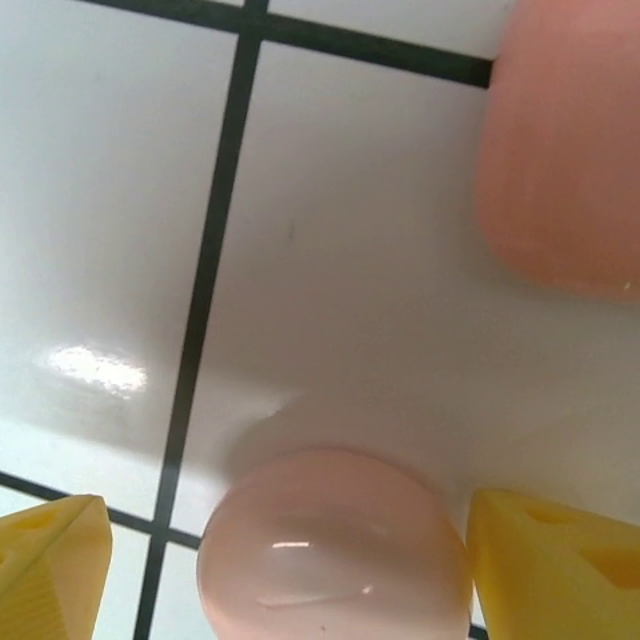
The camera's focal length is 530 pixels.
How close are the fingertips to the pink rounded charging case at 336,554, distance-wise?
The pink rounded charging case at 336,554 lies roughly 10mm from the fingertips.
